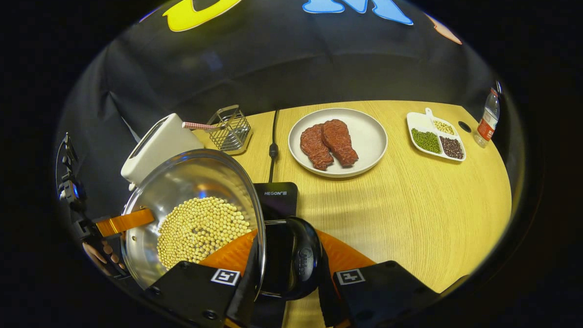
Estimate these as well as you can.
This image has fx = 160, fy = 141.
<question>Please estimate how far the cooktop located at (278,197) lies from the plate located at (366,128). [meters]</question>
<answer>0.268 m</answer>
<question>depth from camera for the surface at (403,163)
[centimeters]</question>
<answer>25.5 cm</answer>
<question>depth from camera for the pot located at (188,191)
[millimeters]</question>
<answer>222 mm</answer>
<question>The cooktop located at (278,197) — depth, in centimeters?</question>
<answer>20.9 cm</answer>
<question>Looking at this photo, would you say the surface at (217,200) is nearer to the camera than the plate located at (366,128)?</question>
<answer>yes</answer>
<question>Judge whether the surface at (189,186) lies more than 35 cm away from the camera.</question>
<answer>no</answer>
